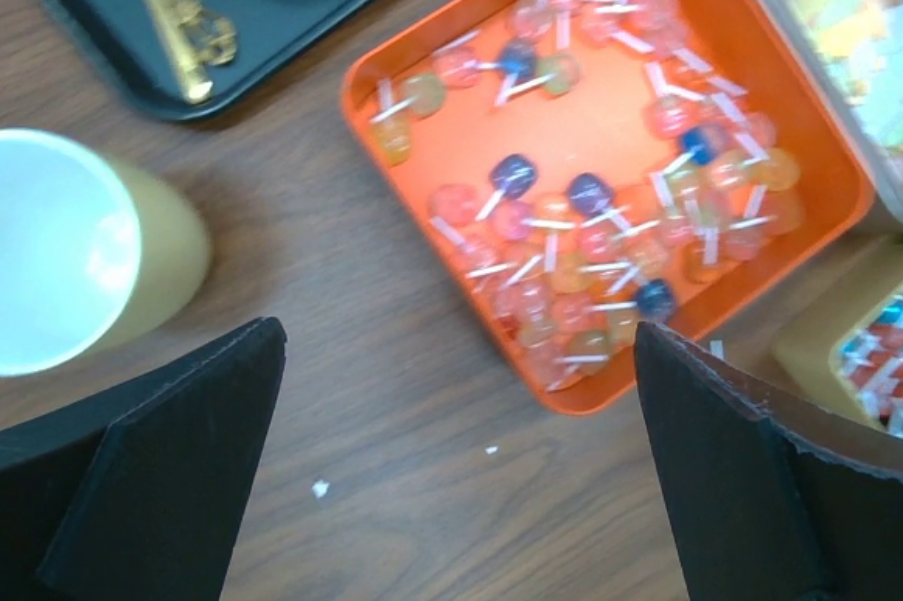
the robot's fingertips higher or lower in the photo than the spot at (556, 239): Lower.
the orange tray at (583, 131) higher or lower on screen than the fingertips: Higher.
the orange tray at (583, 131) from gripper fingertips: 7.8 inches.
